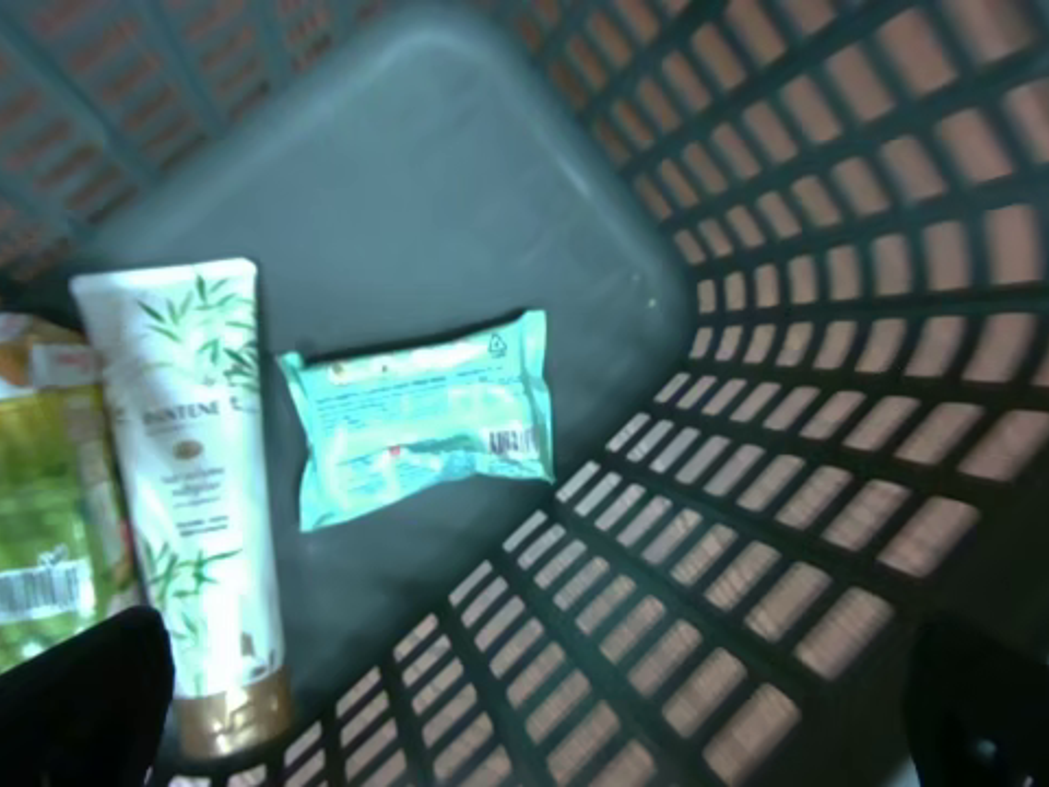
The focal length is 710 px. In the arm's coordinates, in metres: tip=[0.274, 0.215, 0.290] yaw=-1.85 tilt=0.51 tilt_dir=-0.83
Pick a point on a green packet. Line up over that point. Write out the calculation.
Green packet: pixel (422, 416)
Going straight down, the gripper lands at: (372, 452)
Error right in the picture: about 0.023 m
Error up in the picture: about 0.016 m
Picture right, in the arm's axes = (cos(yaw), sin(yaw)) = (cos(-1.85), sin(-1.85)) = (-0.276, -0.961)
Picture up, in the arm's axes = (-sin(yaw), cos(yaw)) = (0.961, -0.276)
Move = error right * picture right + error up * picture up = 0.023 * (-0.276, -0.961) + 0.016 * (0.961, -0.276) = (0.009, -0.027) m
Goal = tip + move = (0.274, 0.215) + (0.009, -0.027) = (0.283, 0.188) m
Distance to move = sqrt(0.009^2 + (-0.027)^2) = 0.028 m
Lined up before the move (within 0.02 m)? 0.028 >= 0.02, so no
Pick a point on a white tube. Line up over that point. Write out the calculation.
White tube: pixel (169, 315)
Going straight down, the gripper lands at: (372, 452)
Error right in the picture: about -0.088 m
Error up in the picture: about 0.061 m
Picture right, in the arm's axes = (cos(yaw), sin(yaw)) = (cos(-1.85), sin(-1.85)) = (-0.276, -0.961)
Picture up, in the arm's axes = (-sin(yaw), cos(yaw)) = (0.961, -0.276)
Move = error right * picture right + error up * picture up = -0.088 * (-0.276, -0.961) + 0.061 * (0.961, -0.276) = (0.083, 0.068) m
Goal = tip + move = (0.274, 0.215) + (0.083, 0.068) = (0.357, 0.283) m
Distance to move = sqrt(0.083^2 + 0.068^2) = 0.107 m
Lined up before the move (within 0.02 m)? 0.107 >= 0.02, so no
